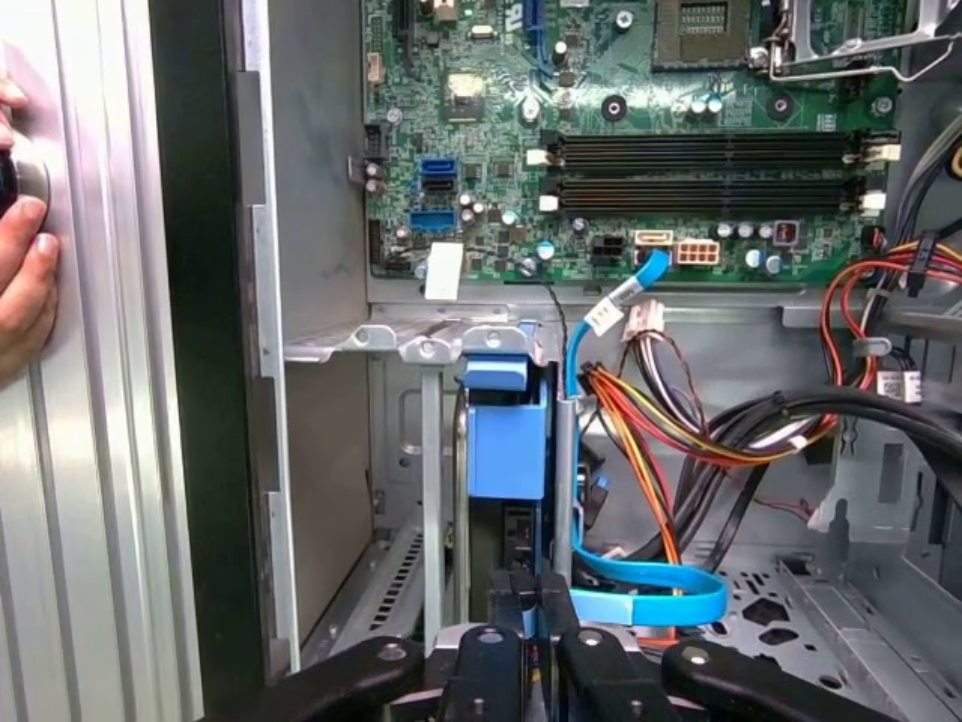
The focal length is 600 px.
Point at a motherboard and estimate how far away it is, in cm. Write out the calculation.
Location: (565, 139)
Edges: (366, 142), (896, 142)
Span in the image = 896 - 366 = 530 px
Actual span ~ 23.6 cm
Depth = focal length * actual span / span in the image = 600 * 23.6 / 530 = 26.7 cm
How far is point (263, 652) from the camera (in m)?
0.17
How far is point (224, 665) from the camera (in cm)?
16.6
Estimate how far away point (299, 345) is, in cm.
17.5
